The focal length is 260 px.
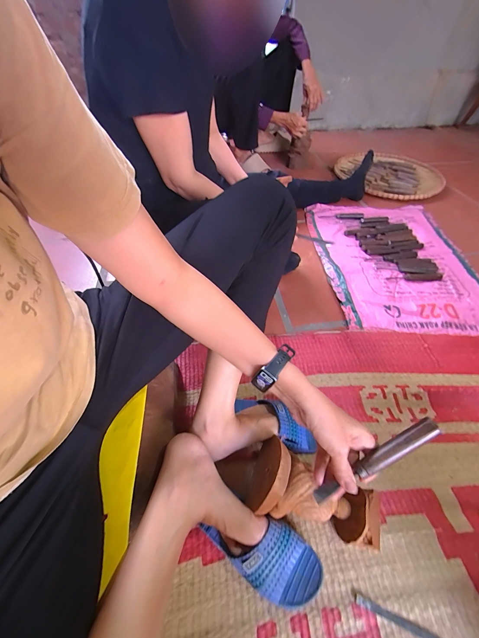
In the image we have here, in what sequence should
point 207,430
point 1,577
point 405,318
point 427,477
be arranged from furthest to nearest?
point 405,318 → point 427,477 → point 207,430 → point 1,577

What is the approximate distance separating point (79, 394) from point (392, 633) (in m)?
0.53

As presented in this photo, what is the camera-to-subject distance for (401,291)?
77.7 cm

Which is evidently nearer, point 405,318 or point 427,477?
point 427,477

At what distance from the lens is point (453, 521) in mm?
427

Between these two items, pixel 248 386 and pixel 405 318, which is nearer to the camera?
pixel 248 386

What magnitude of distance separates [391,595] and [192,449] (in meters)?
0.36

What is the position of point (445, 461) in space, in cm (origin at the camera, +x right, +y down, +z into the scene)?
(38.9, 26.9, 48.9)

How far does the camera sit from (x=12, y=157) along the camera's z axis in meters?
0.17

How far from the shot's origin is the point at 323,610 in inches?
14.31

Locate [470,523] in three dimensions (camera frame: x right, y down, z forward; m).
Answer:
(0.382, 0.338, 0.427)

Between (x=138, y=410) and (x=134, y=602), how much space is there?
0.23 metres

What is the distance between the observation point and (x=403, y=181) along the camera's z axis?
1303mm

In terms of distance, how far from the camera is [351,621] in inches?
14.10

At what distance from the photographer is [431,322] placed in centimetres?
69.5

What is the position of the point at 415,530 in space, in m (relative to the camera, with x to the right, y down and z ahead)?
(0.288, 0.345, 0.422)

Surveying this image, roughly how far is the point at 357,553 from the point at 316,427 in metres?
0.28

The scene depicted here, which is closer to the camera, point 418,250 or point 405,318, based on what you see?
point 405,318

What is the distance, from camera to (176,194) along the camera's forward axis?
0.62m

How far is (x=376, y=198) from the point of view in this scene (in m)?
1.17

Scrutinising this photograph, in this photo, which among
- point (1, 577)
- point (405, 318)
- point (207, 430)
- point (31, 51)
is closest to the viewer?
point (31, 51)

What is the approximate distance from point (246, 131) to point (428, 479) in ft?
4.43

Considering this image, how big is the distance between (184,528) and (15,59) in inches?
17.53
